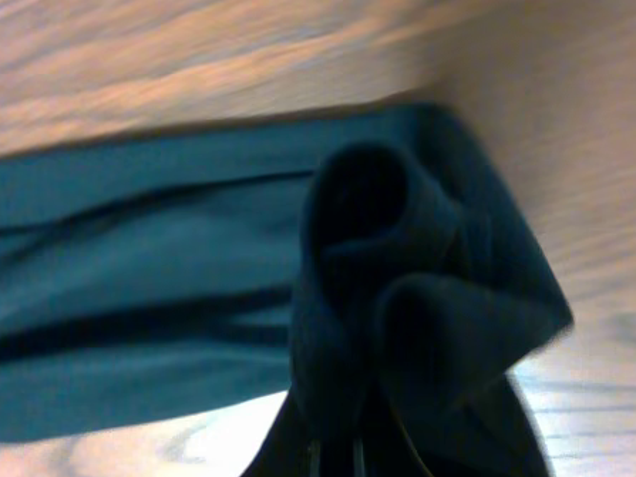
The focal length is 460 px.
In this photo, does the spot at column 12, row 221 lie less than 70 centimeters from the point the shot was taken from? yes
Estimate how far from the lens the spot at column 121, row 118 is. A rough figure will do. approximately 28 centimeters
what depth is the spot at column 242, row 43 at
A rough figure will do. approximately 25 centimeters
